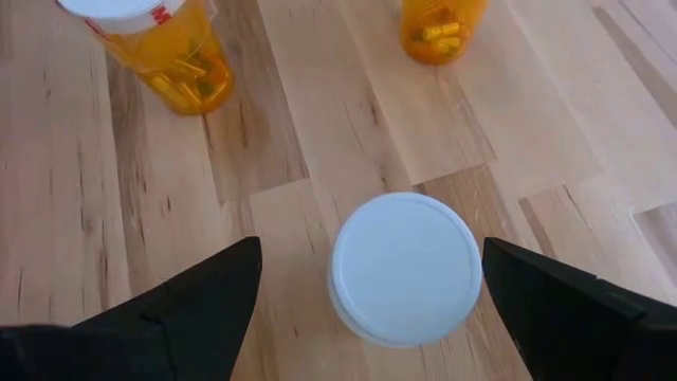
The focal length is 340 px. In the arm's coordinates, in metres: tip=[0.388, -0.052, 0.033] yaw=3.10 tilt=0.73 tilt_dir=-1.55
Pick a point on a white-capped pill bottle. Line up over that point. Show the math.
White-capped pill bottle: pixel (407, 268)
Where the gripper would land: (377, 249)
Gap right in the picture ~ 0.005 m
Gap up in the picture ~ -0.010 m
Picture right, in the arm's axes = (cos(yaw), sin(yaw)) = (cos(3.10), sin(3.10)) = (-0.999, 0.042)
Picture up, in the arm's axes = (-sin(yaw), cos(yaw)) = (-0.042, -0.999)
Move = gap right * picture right + gap up * picture up = 0.005 * (-0.999, 0.042) + (-0.010) * (-0.042, -0.999) = (-0.005, 0.010) m
Target = tip + move = (0.388, -0.052) + (-0.005, 0.010) = (0.383, -0.042) m
Distance to move = sqrt((-0.005)**2 + 0.010**2) = 0.011 m
Lined up to begin with (within 0.02 m)? 0.011 < 0.02, so yes
